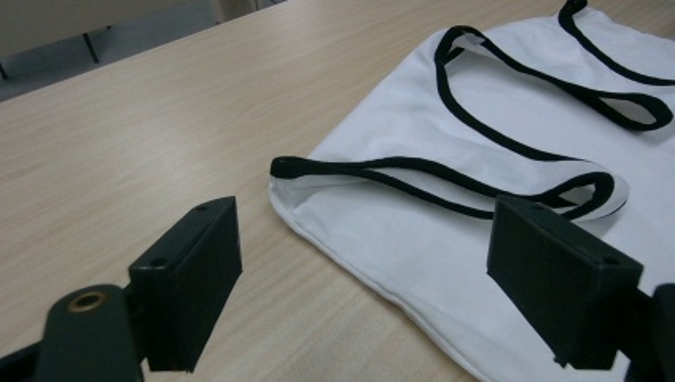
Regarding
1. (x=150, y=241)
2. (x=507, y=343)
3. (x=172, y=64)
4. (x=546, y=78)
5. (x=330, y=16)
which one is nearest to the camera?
(x=507, y=343)

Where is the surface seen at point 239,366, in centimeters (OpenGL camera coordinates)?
(-4.0, -7.4, -14.4)

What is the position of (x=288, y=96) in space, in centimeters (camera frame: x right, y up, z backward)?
(-3.7, 7.4, -27.1)

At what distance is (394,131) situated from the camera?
0.232m

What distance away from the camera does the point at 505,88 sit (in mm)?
261

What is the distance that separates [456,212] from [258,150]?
0.131 m

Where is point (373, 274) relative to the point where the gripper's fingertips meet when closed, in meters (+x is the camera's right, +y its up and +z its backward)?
(0.008, -0.034, -0.055)

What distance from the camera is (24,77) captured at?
1.575 metres

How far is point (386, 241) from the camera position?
0.179 m

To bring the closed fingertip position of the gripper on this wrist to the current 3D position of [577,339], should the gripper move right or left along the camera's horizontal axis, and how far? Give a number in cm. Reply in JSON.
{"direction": "right", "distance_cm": 3.6}

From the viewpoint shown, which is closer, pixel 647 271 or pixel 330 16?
pixel 647 271

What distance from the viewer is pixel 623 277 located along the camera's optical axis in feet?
0.201

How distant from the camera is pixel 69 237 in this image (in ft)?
0.635

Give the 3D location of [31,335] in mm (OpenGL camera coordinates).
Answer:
(-141, -67, -159)

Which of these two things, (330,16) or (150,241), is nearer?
(150,241)

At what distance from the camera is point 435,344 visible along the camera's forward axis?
0.478 ft

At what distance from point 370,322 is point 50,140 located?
10.46 inches

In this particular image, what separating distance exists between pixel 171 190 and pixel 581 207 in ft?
0.767

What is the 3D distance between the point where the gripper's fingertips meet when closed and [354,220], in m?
0.077

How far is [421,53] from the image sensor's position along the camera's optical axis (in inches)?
10.97

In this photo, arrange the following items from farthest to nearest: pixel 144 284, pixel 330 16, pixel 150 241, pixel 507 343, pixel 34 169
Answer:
pixel 330 16, pixel 34 169, pixel 150 241, pixel 507 343, pixel 144 284

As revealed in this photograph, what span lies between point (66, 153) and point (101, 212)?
0.075m

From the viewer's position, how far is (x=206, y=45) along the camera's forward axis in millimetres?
336

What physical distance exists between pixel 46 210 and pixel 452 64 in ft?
1.012

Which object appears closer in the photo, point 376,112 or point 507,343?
point 507,343

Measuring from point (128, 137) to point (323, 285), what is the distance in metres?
0.188

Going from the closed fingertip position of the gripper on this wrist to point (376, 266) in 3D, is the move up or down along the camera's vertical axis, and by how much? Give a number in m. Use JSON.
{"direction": "down", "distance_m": 0.031}
